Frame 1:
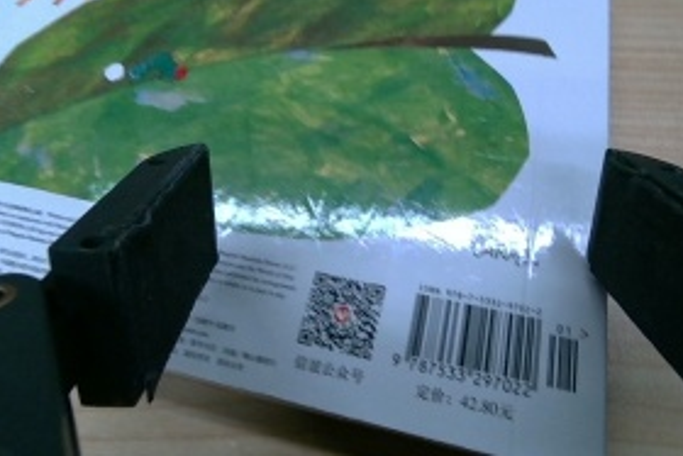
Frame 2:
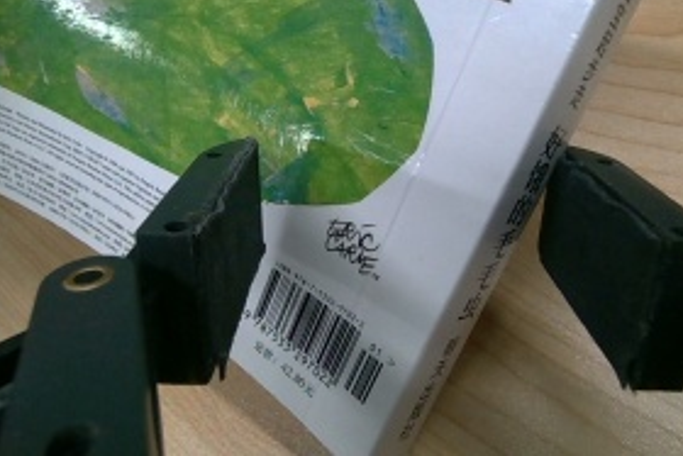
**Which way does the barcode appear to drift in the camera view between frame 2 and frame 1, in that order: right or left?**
Right

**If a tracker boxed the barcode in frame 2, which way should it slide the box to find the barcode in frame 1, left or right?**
Right

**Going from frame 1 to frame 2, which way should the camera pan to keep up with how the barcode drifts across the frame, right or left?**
Left

